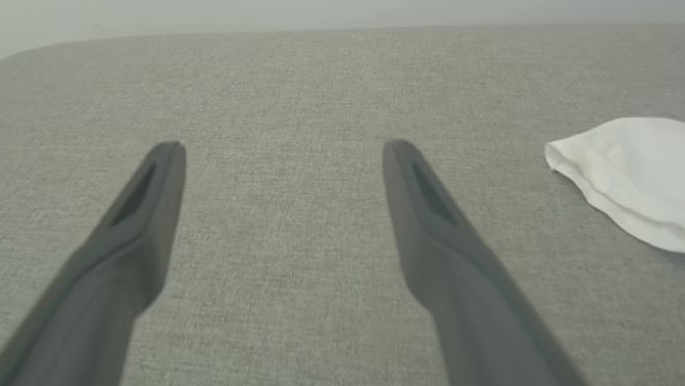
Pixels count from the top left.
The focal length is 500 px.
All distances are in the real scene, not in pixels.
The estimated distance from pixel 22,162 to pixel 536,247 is 286 millimeters.
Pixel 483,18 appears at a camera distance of 591 millimeters.
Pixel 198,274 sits 218 millimeters from the camera.
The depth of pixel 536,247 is 221 millimeters.
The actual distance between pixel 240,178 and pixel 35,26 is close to 580 millimeters.
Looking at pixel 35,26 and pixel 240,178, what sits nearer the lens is pixel 240,178.
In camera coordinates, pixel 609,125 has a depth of 252 millimeters.
